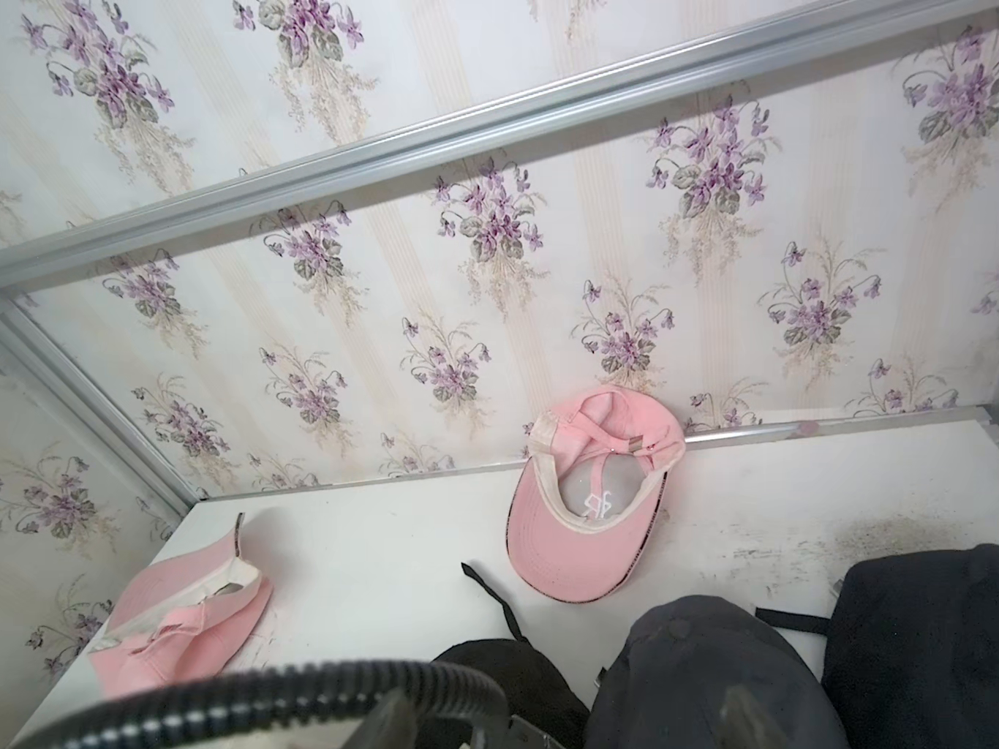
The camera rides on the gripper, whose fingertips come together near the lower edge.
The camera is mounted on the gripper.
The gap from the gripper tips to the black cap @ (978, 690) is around 34.9 cm.
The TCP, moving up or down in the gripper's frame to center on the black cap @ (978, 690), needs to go 18.0 cm down.
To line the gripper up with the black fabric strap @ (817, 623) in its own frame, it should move 23.1 cm to the right and 24.9 cm down.
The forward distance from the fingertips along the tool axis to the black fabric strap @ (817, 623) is 26.4 cm.
